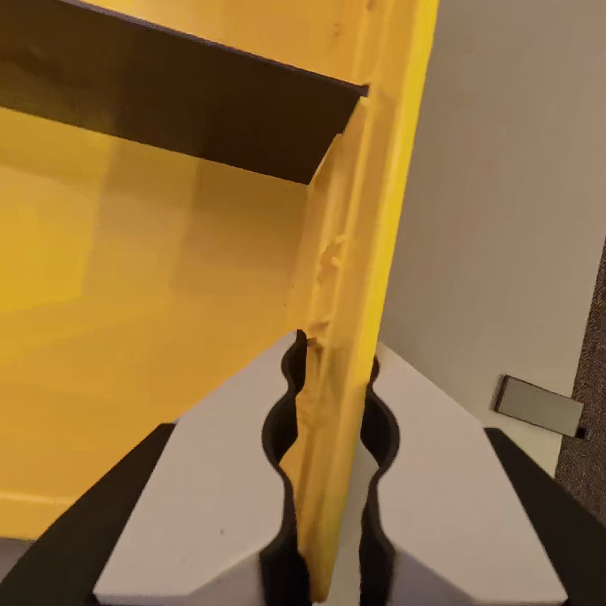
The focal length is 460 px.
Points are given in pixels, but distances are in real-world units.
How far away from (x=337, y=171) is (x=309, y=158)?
1.16 inches

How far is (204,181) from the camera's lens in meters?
0.207

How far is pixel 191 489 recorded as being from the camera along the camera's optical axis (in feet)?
0.250

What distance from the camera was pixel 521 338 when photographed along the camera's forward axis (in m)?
0.220

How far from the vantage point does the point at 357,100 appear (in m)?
0.149

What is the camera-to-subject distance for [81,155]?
0.666 feet

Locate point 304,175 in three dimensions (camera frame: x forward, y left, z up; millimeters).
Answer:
(202, -2, 50)

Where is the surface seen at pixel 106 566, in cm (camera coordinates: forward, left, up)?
(6.3, 2.8, -3.8)

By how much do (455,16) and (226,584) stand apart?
0.850ft

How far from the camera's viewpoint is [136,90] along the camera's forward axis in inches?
6.68

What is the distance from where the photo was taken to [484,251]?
0.224 meters

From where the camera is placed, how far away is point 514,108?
0.770 ft

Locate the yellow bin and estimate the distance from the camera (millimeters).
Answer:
(366,213), 125 millimeters
